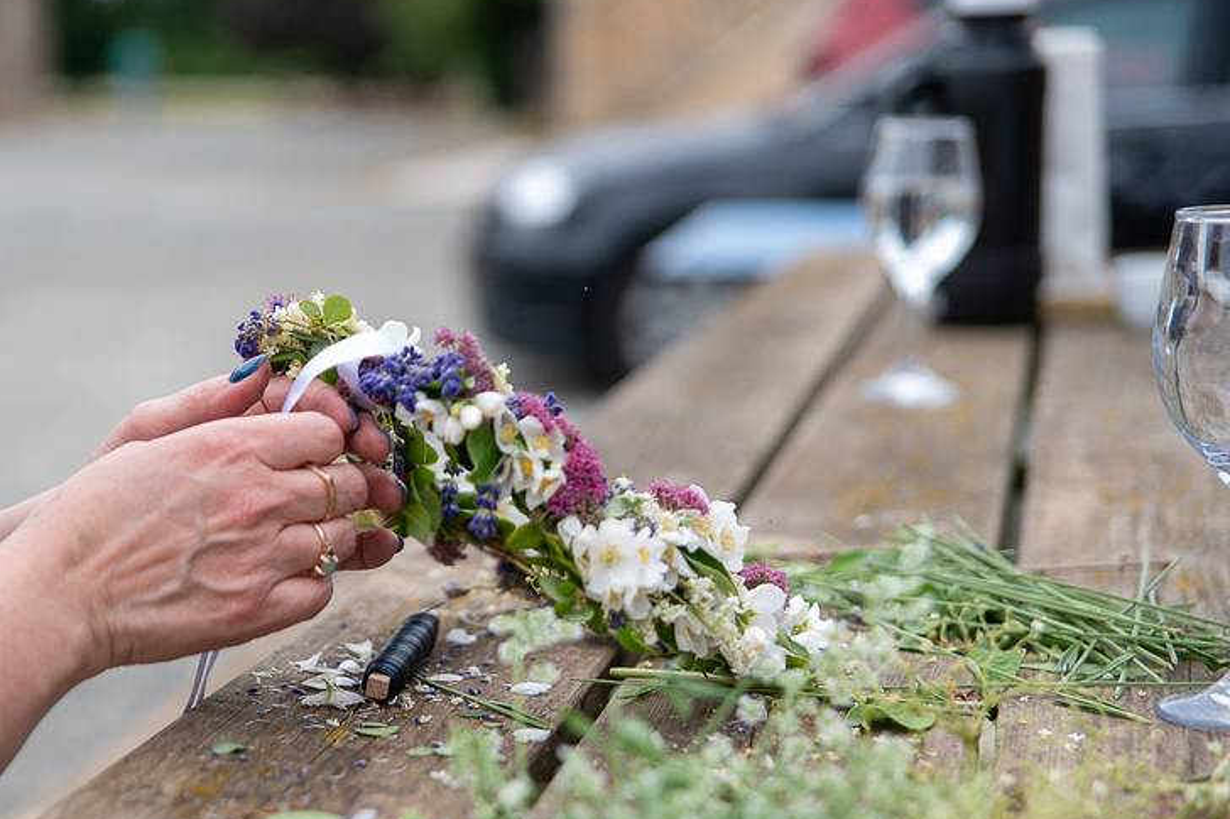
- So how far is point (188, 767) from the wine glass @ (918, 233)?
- Around 825 mm.
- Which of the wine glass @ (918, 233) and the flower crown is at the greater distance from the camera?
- The wine glass.
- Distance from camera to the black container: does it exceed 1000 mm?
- Yes.
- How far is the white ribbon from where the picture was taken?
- Around 1140 mm.
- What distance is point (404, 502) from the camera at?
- Around 1169 mm.
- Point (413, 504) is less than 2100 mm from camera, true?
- Yes.
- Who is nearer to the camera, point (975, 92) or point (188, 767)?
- Point (188, 767).
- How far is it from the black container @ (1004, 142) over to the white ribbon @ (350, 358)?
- Around 988 mm.
